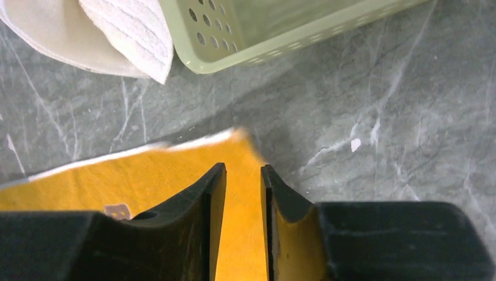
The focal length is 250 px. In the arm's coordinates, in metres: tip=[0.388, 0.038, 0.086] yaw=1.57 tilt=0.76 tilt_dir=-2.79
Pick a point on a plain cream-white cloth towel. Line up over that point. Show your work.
Plain cream-white cloth towel: pixel (104, 35)
Where the gripper would land: (274, 146)
Gap right in the image ≈ -0.148 m
Gap up in the image ≈ 0.097 m
Image right, in the arm's axes = (cos(yaw), sin(yaw)) = (cos(1.57), sin(1.57)) = (0.001, 1.000)
Image up, in the arm's axes = (-sin(yaw), cos(yaw)) = (-1.000, 0.001)
Move = gap right · image right + gap up · image up = -0.148 · (0.001, 1.000) + 0.097 · (-1.000, 0.001) = (-0.097, -0.148) m
New position = tip + move = (0.388, 0.038) + (-0.097, -0.148) = (0.291, -0.110) m
Length of the move = √((-0.097)² + (-0.148)²) = 0.177 m
Lined up before the move (within 0.02 m)? 0.177 ≥ 0.02, so no
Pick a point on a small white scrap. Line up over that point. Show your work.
Small white scrap: pixel (355, 143)
Where the gripper would land: (274, 146)
Gap right in the image ≈ 0.067 m
Gap up in the image ≈ 0.007 m
Image right, in the arm's axes = (cos(yaw), sin(yaw)) = (cos(1.57), sin(1.57)) = (0.001, 1.000)
Image up, in the arm's axes = (-sin(yaw), cos(yaw)) = (-1.000, 0.001)
Move = gap right · image right + gap up · image up = 0.067 · (0.001, 1.000) + 0.007 · (-1.000, 0.001) = (-0.007, 0.067) m
New position = tip + move = (0.388, 0.038) + (-0.007, 0.067) = (0.381, 0.105) m
Length of the move = √((-0.007)² + 0.067²) = 0.067 m
Lined up before the move (within 0.02 m)? 0.067 ≥ 0.02, so no
